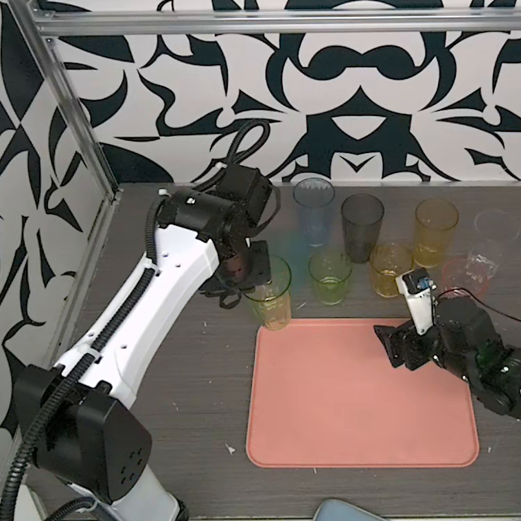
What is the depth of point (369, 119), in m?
1.157
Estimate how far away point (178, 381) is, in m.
0.948
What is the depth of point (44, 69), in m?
1.018
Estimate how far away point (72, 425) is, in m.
0.471
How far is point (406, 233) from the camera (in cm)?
104.3
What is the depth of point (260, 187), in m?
0.663
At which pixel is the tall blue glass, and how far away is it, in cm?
(314, 196), 106.6 cm
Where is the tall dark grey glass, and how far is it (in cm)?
(362, 215), 102.0 cm
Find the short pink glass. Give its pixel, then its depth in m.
(460, 277), 1.032 m
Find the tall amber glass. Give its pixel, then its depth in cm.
(435, 217), 100.4 cm
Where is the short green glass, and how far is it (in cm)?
(327, 269), 105.1 cm
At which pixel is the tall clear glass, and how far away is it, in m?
(493, 230), 0.982 m
